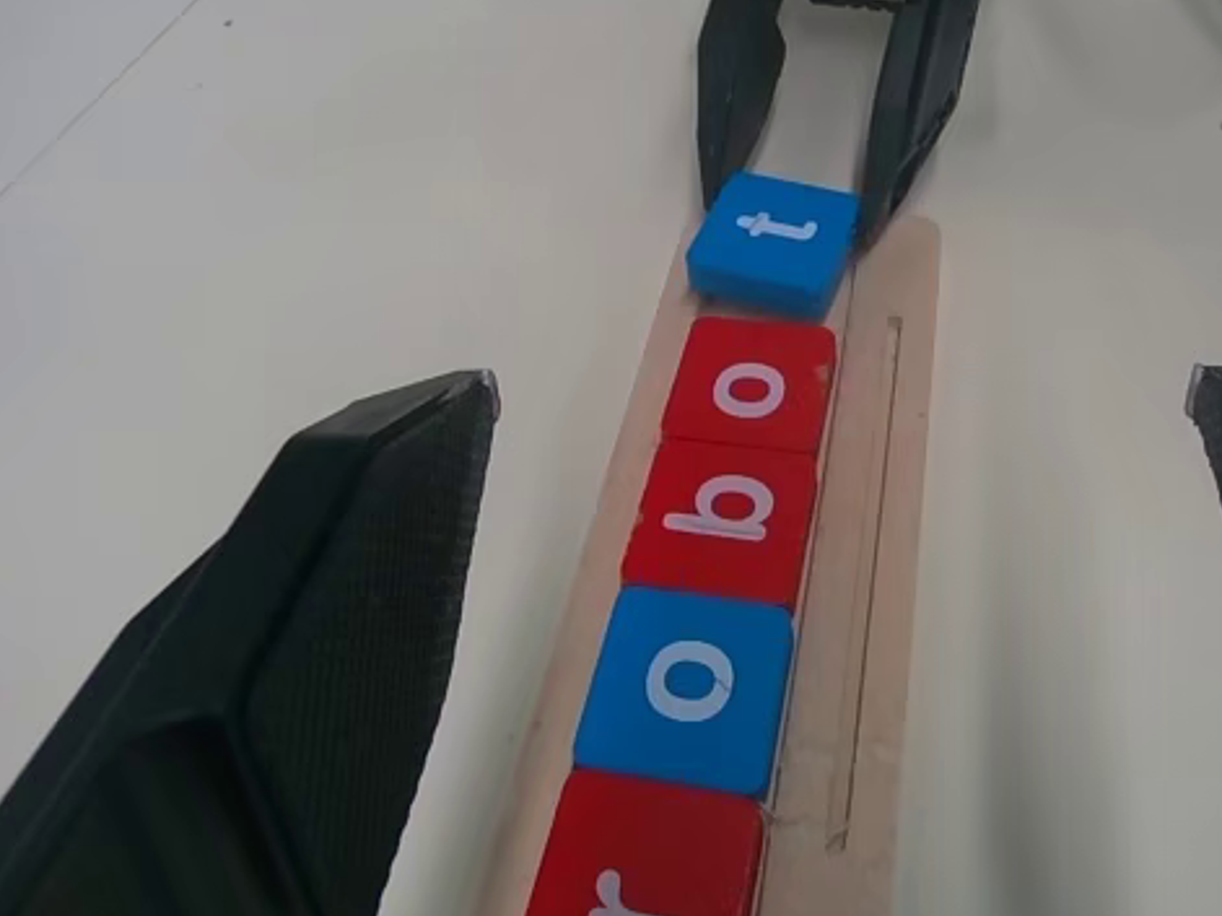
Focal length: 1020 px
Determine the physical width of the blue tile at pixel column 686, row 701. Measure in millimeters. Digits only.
32
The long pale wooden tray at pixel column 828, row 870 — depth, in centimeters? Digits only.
15.8
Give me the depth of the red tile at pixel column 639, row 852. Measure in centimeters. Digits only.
15.2
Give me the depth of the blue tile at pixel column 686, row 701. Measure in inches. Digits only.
6.6
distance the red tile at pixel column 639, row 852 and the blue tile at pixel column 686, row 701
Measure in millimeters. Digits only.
23
